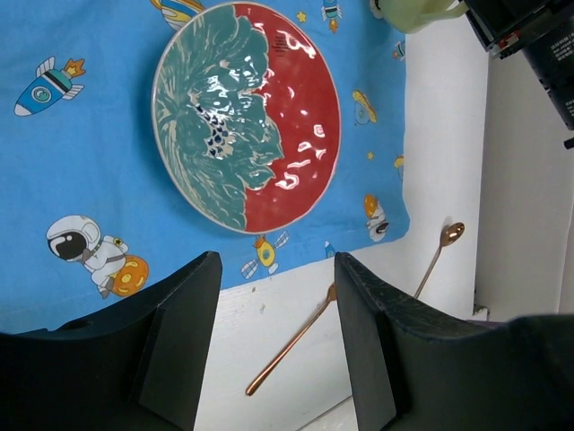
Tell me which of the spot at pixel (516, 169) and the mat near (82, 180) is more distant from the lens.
the spot at pixel (516, 169)
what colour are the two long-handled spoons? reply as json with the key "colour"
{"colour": "copper"}
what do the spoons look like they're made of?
shiny metal
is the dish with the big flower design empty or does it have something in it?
it's empty
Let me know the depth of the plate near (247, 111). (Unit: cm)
Approximately 34.3 cm.
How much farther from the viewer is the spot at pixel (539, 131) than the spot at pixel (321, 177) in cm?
Something like 28.4 cm.
